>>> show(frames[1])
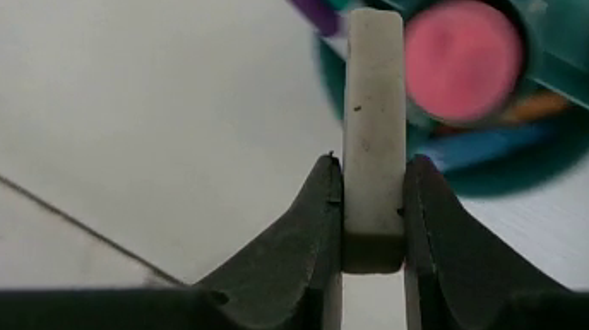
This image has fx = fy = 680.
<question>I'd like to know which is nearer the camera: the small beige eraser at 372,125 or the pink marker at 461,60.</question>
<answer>The small beige eraser</answer>
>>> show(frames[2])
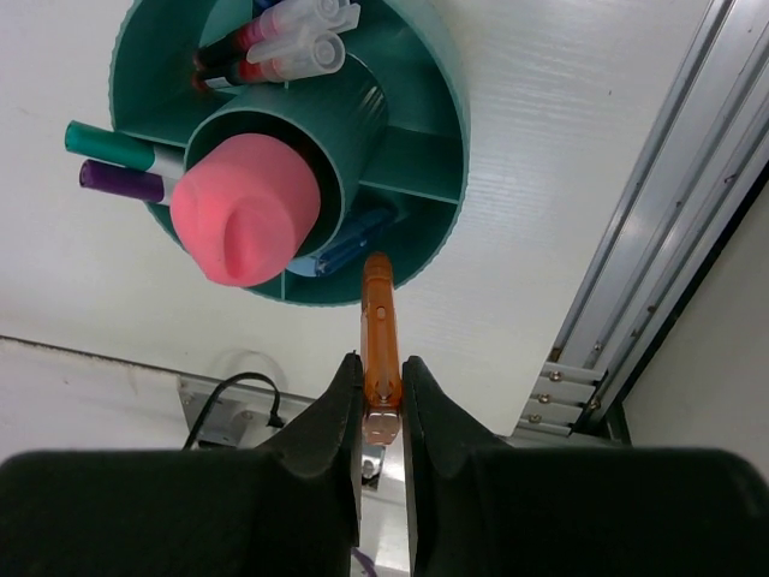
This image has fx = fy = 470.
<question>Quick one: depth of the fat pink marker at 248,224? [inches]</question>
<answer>Approx. 5.5 inches</answer>
